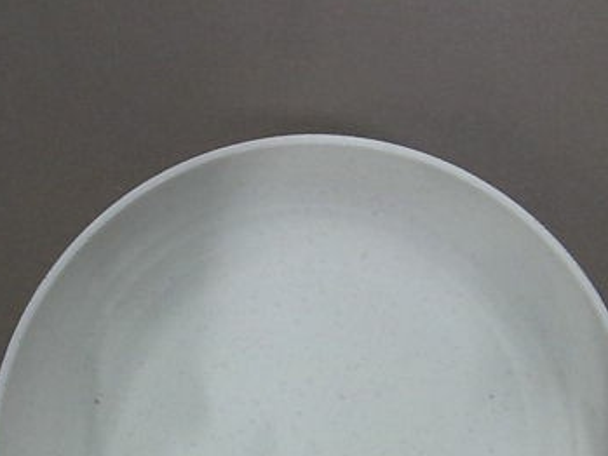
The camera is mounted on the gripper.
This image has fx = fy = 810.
What distance separates pixel 370,173 from the camera, in cm? Digits only.
27.1

Distance of pixel 298,100 from the lens, in cm? Digits only.
29.7

Distance of pixel 547,218 from the lens, in cm? Digits only.
29.9

Determine whether pixel 187,345 is located at a distance greater than 50 cm from the camera. (yes/no)
no

Please compute the straight-line distance between pixel 298,100 and pixel 11,194. Use cm. Digits only.
10.9

depth of pixel 415,333
Use cm. Digits only.
28.4

